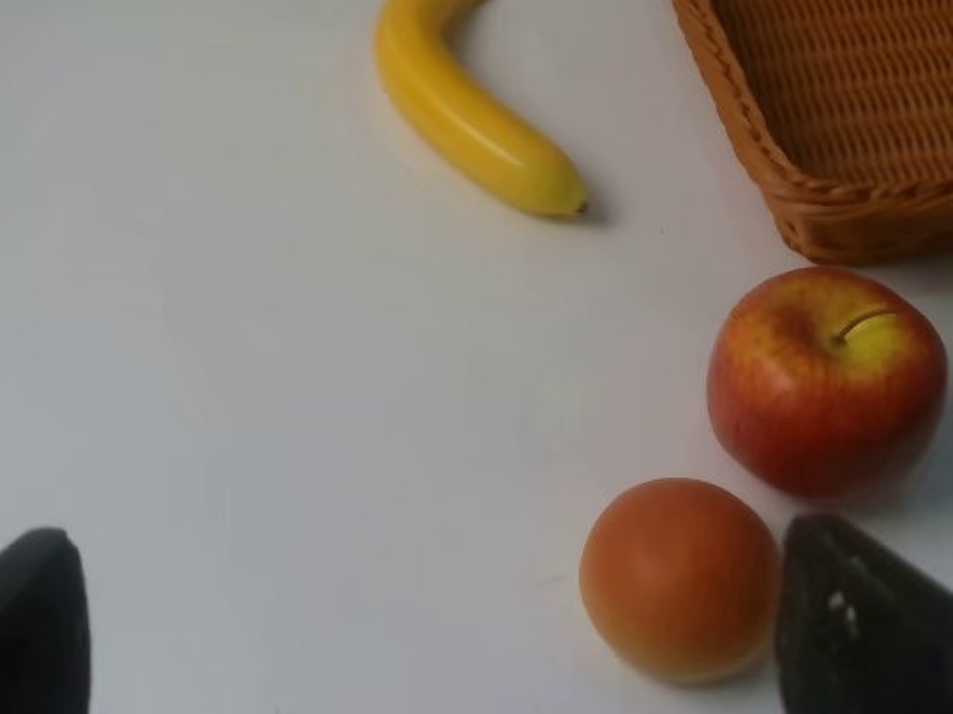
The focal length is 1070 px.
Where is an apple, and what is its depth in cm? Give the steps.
Location: (825, 379)
Edges: (758, 477), (885, 288)
Apparent size = √((885 - 758)² + (477 - 288)²) = 228 px
Real size ≈ 8.1 cm
Depth = focal length · real size / apparent size = 1070 · 8.1 / 228 = 38.0 cm
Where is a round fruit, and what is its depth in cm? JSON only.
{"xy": [680, 579], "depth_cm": 33.8}
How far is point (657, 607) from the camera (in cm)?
33.9
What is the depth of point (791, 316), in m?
0.379
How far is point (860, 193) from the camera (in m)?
0.411
